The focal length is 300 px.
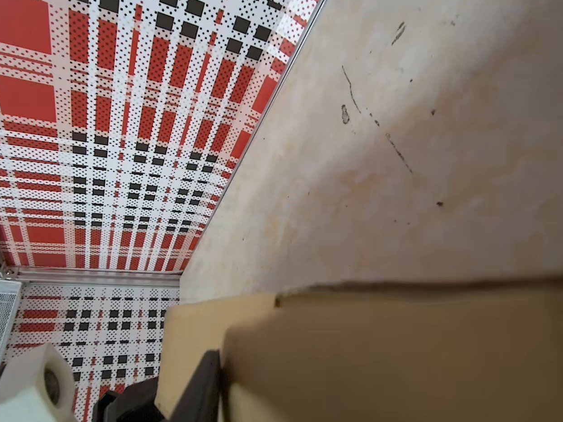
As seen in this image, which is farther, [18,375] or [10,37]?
[10,37]

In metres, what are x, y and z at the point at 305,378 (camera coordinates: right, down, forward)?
(0.005, 0.037, 0.075)

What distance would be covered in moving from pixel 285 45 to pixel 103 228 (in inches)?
22.50

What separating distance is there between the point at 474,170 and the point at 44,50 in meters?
0.507

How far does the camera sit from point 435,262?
202 mm

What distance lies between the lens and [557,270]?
0.150 meters

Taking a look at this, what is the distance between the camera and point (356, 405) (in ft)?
0.210

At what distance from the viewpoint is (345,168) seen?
0.946ft

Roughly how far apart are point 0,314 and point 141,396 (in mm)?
751

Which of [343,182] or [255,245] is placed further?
[255,245]

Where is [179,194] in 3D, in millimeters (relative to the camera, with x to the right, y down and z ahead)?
(-234, -35, 675)

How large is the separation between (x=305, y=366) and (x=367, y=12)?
1.004ft

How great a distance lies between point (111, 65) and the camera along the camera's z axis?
418 mm

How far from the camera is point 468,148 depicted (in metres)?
0.191

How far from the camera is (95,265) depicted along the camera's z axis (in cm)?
81.6

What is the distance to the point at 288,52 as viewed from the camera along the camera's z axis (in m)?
0.457

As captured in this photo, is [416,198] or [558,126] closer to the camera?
[558,126]

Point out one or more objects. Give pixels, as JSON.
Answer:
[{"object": "cardboard", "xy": [430, 377]}]
